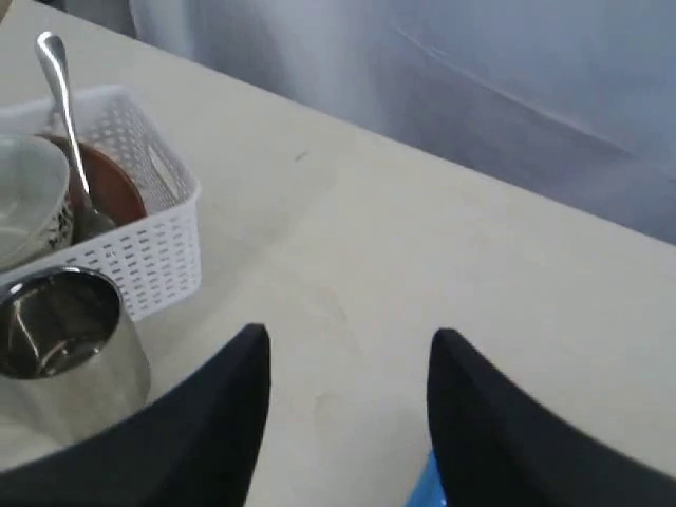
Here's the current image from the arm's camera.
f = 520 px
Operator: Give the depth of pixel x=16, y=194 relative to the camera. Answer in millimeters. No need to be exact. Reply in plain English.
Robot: The camera is separated from pixel x=16, y=194 by 319 mm.
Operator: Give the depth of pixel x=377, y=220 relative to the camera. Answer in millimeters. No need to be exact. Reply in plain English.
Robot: The camera is separated from pixel x=377, y=220 by 430 mm.
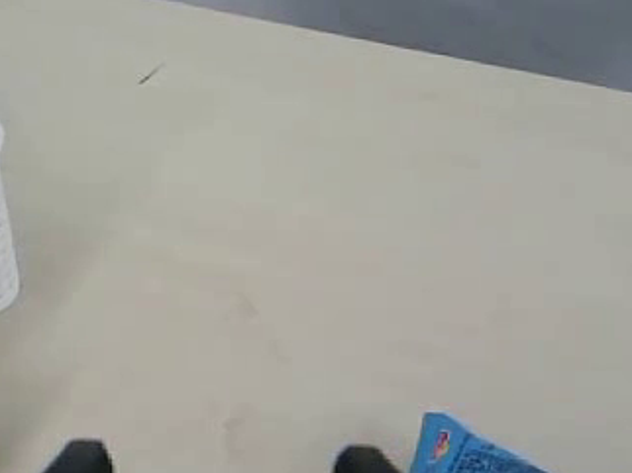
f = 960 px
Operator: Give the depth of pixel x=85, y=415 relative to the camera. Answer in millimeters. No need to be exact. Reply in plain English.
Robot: The camera is separated from pixel x=85, y=415 by 383 mm.
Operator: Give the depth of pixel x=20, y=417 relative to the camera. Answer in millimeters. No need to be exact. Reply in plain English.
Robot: The camera is separated from pixel x=20, y=417 by 382 mm.
